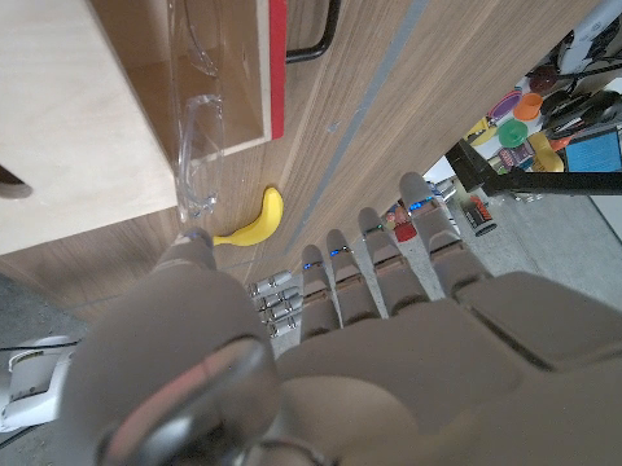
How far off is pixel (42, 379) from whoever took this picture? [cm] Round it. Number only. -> 31
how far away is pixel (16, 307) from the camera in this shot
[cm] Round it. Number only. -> 69
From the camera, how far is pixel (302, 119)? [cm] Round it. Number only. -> 34
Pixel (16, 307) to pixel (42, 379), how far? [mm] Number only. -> 581
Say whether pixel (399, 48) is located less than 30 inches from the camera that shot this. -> yes
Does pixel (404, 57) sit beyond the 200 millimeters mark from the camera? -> yes
